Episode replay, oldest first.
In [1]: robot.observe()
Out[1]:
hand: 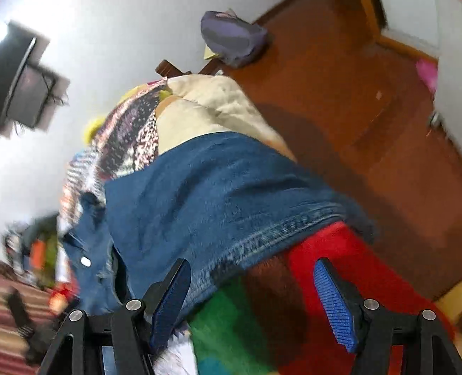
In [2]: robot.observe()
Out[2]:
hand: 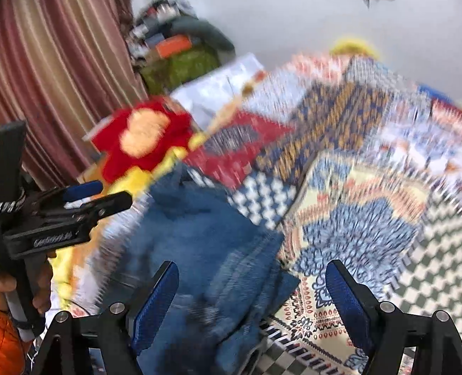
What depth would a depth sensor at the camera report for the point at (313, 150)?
About 31.0 centimeters.
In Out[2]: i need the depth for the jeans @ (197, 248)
18.5 centimeters or so.
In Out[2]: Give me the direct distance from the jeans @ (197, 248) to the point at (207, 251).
That's roughly 1.4 centimeters.
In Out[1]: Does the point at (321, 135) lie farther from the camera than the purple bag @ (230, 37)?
No
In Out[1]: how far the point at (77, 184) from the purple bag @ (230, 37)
It's about 118.4 centimeters.
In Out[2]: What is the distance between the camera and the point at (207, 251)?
It's roughly 17.5 centimeters from the lens.
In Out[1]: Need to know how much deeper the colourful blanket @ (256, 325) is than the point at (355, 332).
I'd say 5.2 centimeters.
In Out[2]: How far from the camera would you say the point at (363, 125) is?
That's 32.9 centimeters.
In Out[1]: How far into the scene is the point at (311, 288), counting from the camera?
Roughly 10.9 centimeters.
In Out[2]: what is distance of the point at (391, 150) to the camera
That's 24.2 centimeters.
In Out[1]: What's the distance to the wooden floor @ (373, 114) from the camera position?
It's roughly 66.1 centimeters from the lens.
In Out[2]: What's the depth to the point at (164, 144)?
Somewhere near 53.3 centimeters.
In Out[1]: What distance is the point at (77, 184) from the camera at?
68.4 centimeters.
